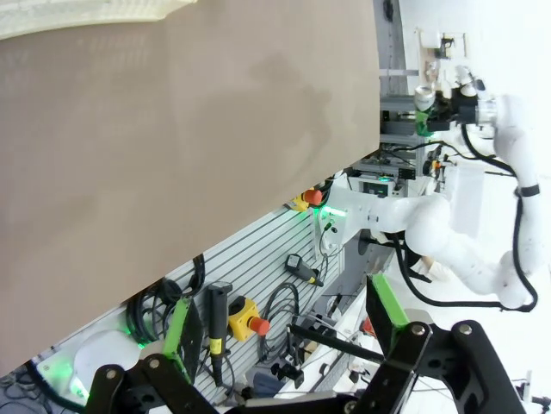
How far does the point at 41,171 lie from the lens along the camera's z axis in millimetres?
265

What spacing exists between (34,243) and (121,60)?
0.23 metres

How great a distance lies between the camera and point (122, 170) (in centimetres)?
34.7

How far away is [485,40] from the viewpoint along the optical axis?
289.3 cm

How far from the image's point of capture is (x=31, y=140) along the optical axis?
24.8 centimetres

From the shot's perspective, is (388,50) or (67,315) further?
(388,50)

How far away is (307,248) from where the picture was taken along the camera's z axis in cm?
98.4

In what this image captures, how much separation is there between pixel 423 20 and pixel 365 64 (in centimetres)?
362.6

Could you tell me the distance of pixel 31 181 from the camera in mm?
256

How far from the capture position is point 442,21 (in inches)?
123.13

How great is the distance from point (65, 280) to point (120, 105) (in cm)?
21.7

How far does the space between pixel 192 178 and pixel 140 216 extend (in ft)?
0.31

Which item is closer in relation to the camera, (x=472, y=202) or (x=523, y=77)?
(x=472, y=202)

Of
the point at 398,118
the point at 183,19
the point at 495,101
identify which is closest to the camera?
the point at 183,19

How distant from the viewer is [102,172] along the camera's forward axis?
0.33 meters

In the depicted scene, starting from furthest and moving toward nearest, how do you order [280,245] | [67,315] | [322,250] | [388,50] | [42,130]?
1. [388,50]
2. [322,250]
3. [280,245]
4. [67,315]
5. [42,130]

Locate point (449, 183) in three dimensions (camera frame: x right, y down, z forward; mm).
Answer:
(1563, -256, 2505)

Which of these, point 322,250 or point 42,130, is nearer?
point 42,130

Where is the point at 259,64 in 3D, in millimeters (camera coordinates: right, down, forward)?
(-28, -255, 500)

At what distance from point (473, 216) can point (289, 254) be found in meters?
2.28

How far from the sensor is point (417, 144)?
2.29 metres

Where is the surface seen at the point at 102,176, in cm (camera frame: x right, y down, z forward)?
(-20.3, -4.2, 32.7)

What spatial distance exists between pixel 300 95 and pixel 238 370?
2.378 feet
